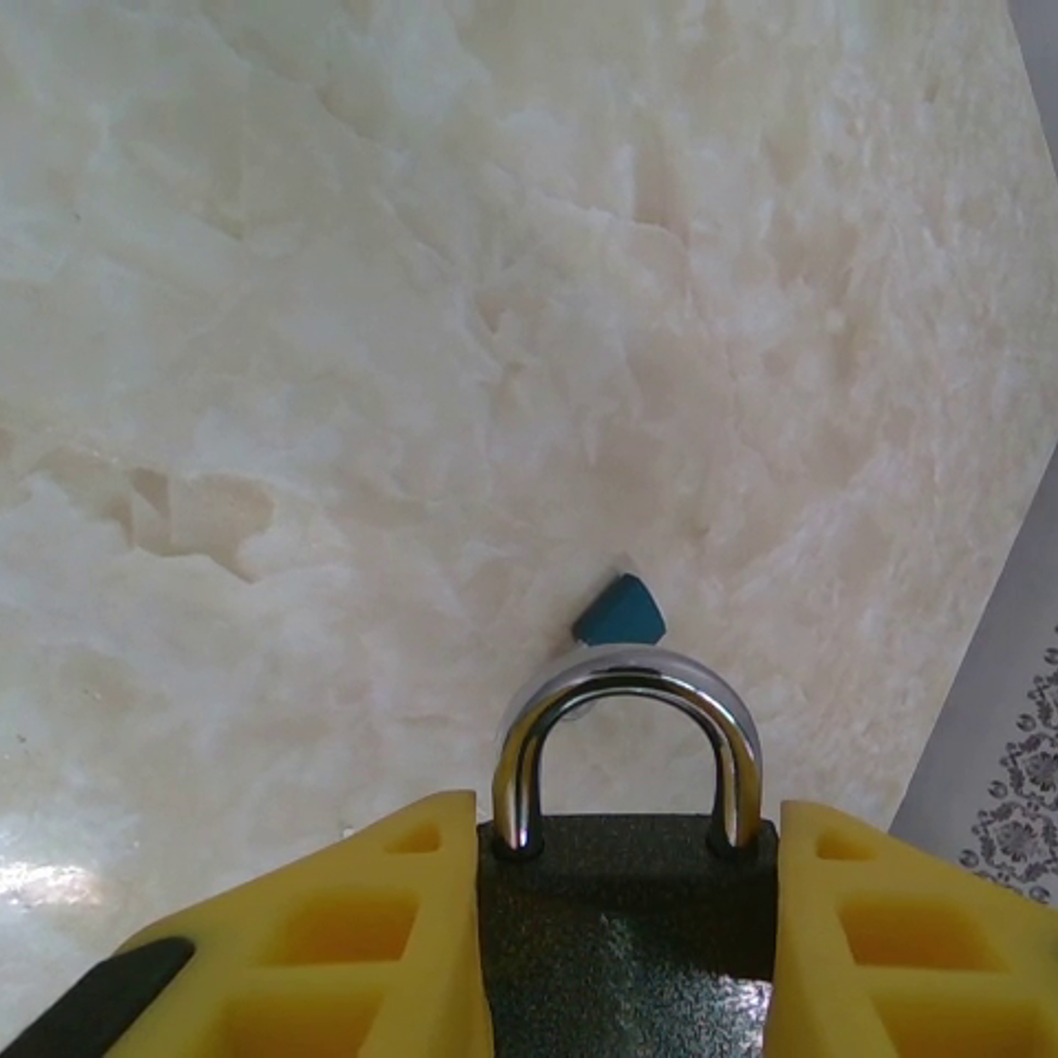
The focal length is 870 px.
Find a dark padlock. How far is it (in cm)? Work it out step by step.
Location: (627, 926)
Endpoints: (481, 851), (776, 851)
Span in the image = 776 - 481 = 295 px
True span ≈ 2.8 cm
Depth = focal length * true span / span in the image = 870 * 2.8 / 295 = 8.3 cm
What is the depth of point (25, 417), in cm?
20.1
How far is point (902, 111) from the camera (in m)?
0.425
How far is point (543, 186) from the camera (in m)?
0.287
